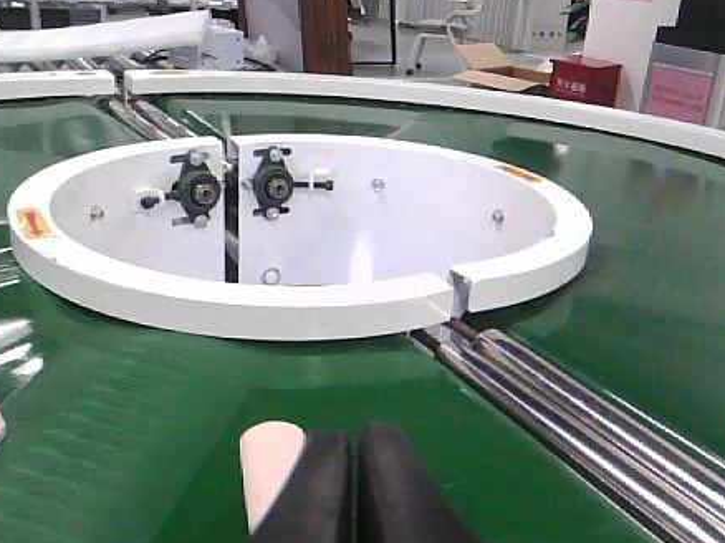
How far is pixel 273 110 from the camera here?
1.554 m

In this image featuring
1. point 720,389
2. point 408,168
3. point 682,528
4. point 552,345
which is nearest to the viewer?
point 682,528

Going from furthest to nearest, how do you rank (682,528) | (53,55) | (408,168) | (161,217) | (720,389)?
(53,55), (408,168), (161,217), (720,389), (682,528)

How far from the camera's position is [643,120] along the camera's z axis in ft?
4.952

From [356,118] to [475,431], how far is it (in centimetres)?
103.5

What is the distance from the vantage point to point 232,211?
1.163m

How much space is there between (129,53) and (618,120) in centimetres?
112.1

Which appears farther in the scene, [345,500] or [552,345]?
[552,345]

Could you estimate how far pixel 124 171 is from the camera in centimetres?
102.8

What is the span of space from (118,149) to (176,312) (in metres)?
0.453

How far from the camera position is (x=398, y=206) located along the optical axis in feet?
3.921

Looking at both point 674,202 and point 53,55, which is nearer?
point 674,202

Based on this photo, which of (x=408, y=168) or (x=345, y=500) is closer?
(x=345, y=500)

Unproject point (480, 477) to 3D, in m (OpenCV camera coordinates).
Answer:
(0.076, 0.133, 0.526)

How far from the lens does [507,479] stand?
1.725 feet

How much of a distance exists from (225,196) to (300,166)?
117 mm

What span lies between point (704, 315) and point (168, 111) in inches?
40.30

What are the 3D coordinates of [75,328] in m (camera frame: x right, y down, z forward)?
(-0.237, 0.047, 0.671)

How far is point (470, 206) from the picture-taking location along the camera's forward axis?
3.704 feet

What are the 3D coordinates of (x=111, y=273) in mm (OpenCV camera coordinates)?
(-211, 2, 686)

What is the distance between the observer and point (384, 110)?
162.0 cm

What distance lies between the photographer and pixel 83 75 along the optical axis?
1.518 meters

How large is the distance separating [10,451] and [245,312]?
207 mm
